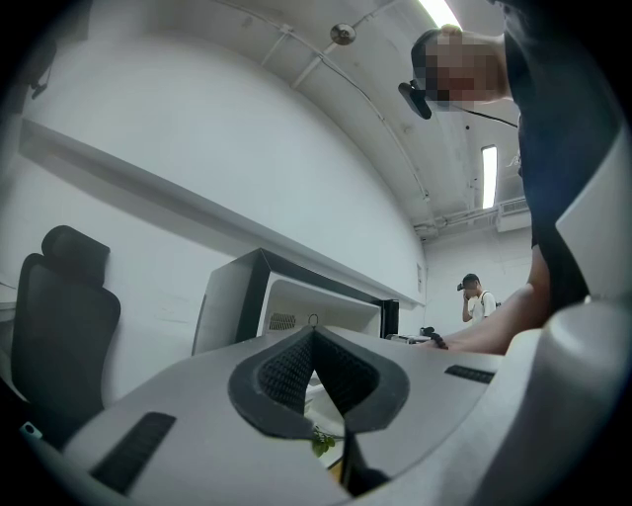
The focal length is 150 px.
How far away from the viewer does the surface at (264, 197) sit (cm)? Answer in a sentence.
Measured from the camera, the surface at (264, 197) is 70 centimetres away.
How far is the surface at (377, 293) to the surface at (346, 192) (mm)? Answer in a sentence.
The Euclidean distance from the surface at (377, 293) to the surface at (346, 192) measures 1030 millimetres.
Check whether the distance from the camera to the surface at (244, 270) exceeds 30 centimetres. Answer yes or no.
No.
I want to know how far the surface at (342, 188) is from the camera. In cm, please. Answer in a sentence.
The surface at (342, 188) is at a depth of 117 centimetres.
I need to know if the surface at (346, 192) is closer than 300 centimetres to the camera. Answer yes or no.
Yes.
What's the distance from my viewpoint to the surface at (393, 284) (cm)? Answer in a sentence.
Relative to the camera, the surface at (393, 284) sits at a depth of 153 centimetres.
